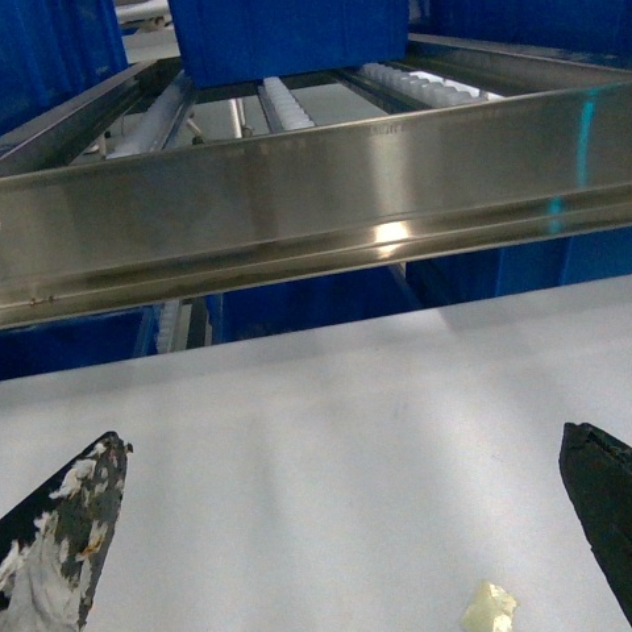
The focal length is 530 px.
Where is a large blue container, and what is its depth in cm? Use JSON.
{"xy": [235, 40], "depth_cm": 73.8}
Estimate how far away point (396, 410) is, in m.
0.379
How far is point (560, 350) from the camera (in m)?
0.409
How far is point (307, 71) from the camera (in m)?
0.776
